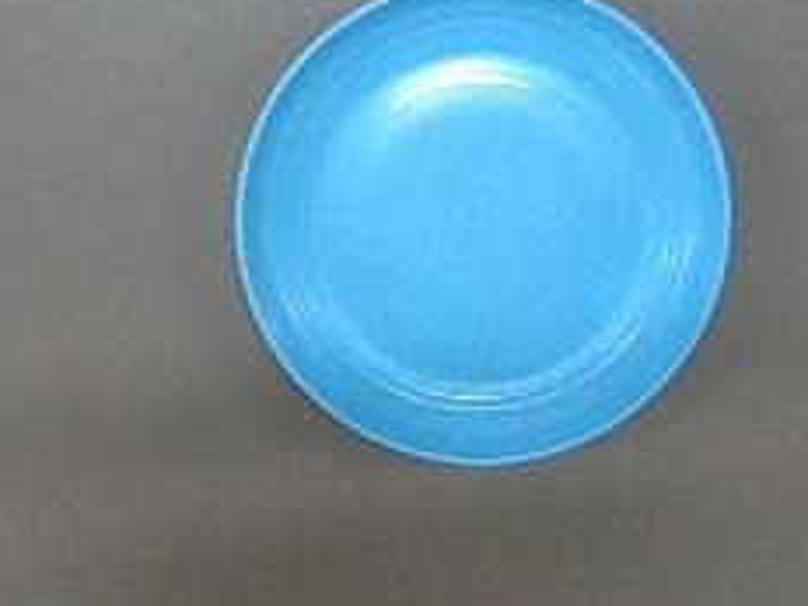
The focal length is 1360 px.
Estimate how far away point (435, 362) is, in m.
0.569
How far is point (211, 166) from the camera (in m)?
0.568
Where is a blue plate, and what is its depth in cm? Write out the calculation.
Pixel: (487, 187)
Edge pixels: (239, 218), (729, 218)
Size in the image = 729 - 239 = 490 px
Actual size ~ 19.6 cm
Distance from the camera = focal length * actual size / size in the image = 1360 * 19.6 / 490 = 54.4 cm
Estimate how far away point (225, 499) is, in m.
0.588
